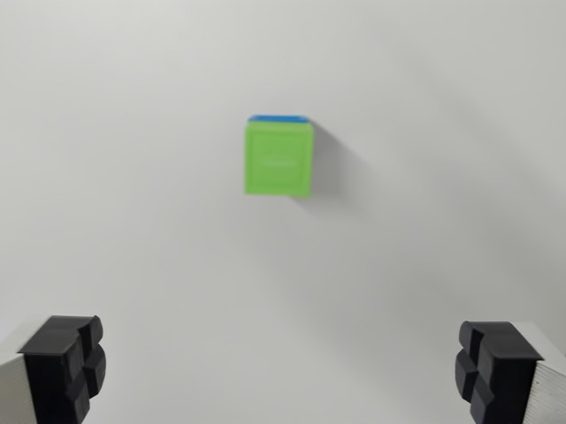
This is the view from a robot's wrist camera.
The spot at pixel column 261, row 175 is 0.104 m above the tabletop.
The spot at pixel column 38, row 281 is 0.000 m above the tabletop.
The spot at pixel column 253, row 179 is 0.104 m above the tabletop.
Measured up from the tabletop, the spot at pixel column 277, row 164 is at 0.104 m.
